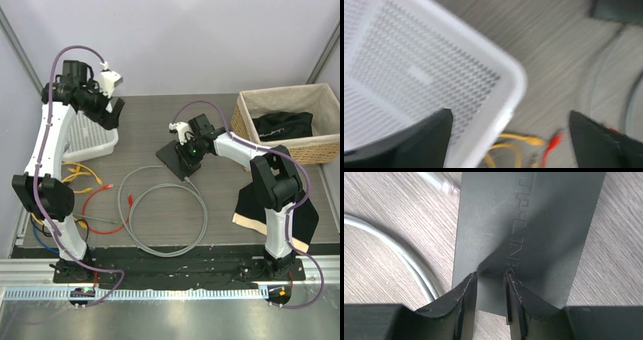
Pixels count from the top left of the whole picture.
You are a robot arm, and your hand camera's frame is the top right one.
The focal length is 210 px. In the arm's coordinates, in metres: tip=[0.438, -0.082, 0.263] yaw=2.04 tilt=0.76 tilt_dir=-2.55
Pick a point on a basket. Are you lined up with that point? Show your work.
Basket: at (407, 65)
Spot straight below the gripper: (523, 89)
Error right in the picture ≈ -0.228 m
Error up in the picture ≈ 0.028 m
Picture right, in the arm's axes = (cos(yaw), sin(yaw)) = (cos(2.04), sin(2.04)) = (-0.452, 0.892)
Picture up, in the arm's axes = (-sin(yaw), cos(yaw)) = (-0.892, -0.452)
Move = error right · picture right + error up · picture up = -0.228 · (-0.452, 0.892) + 0.028 · (-0.892, -0.452) = (0.078, -0.216) m
Target = tip + move = (0.438, -0.082) + (0.078, -0.216) = (0.516, -0.298) m
Length of the move = √(0.078² + (-0.216)²) = 0.230 m
Lined up (within 0.02 m)? 0.230 ≥ 0.02, so no
